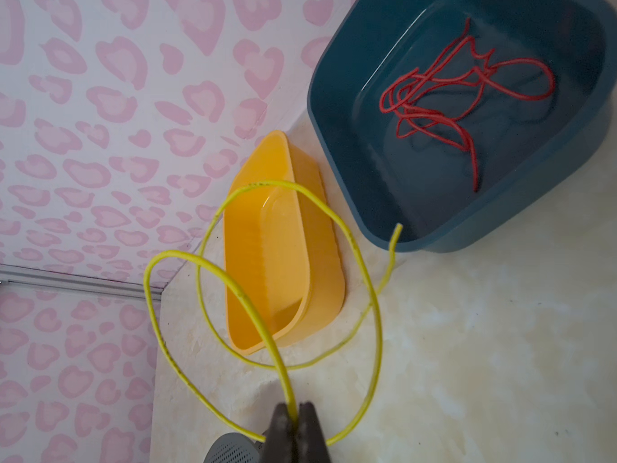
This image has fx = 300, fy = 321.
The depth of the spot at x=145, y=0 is 36 cm.
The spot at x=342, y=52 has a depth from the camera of 33 cm.
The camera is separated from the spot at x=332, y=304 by 30 cm.
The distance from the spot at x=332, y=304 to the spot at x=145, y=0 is 39 cm.
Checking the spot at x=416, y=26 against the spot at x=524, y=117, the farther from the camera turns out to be the spot at x=416, y=26.
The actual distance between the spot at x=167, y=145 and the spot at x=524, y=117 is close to 49 cm.
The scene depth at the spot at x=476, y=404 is 21 cm.
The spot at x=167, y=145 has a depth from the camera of 51 cm.
